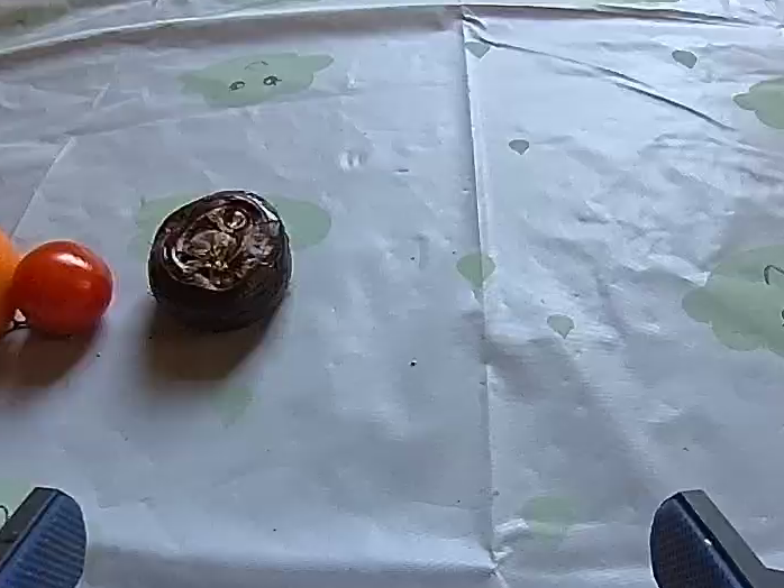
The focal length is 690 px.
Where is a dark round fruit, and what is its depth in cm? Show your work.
Pixel: (218, 265)
Endpoints: (148, 260), (290, 260)
Apparent size = 290 - 148 = 142 px
True size ~ 3.9 cm
Distance = focal length * true size / apparent size = 690 * 3.9 / 142 = 19.0 cm
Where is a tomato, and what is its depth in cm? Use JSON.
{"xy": [63, 285], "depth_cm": 18.4}
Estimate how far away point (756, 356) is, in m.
0.16
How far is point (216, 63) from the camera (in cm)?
29.9
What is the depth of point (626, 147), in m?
0.23
